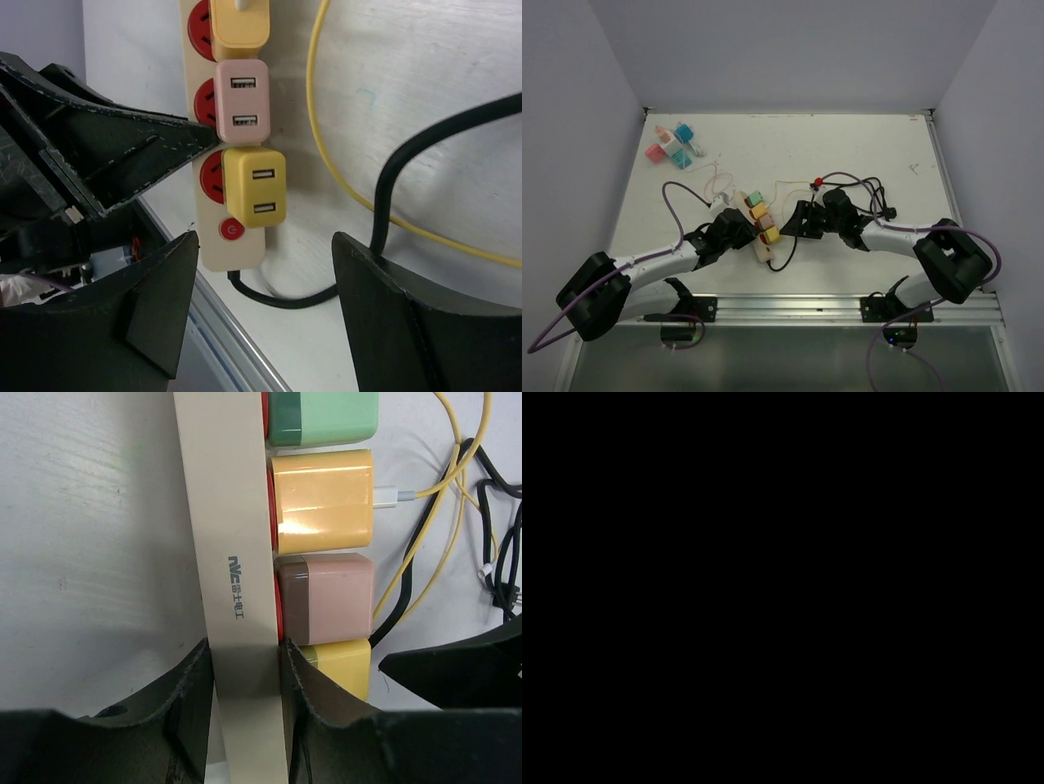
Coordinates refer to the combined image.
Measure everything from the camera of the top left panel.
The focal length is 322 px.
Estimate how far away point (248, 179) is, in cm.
16.0
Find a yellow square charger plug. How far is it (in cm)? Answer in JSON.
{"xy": [254, 186], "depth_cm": 16.1}
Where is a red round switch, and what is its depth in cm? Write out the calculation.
Location: (231, 230)
Edges: (222, 221), (239, 238)
Apparent size = √((239 − 222)² + (238 − 221)²) = 24 px
True size ≈ 1.6 cm
Distance = focal length × true size / apparent size = 322 × 1.6 / 24 = 21.5 cm
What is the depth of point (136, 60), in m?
0.374
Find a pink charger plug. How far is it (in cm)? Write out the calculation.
Location: (241, 100)
Edges: (240, 59), (244, 144)
Apparent size = √((244 − 240)² + (144 − 59)²) = 85 px
True size ≈ 4.0 cm
Distance = focal length × true size / apparent size = 322 × 4.0 / 85 = 15.2 cm
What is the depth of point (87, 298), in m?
0.073
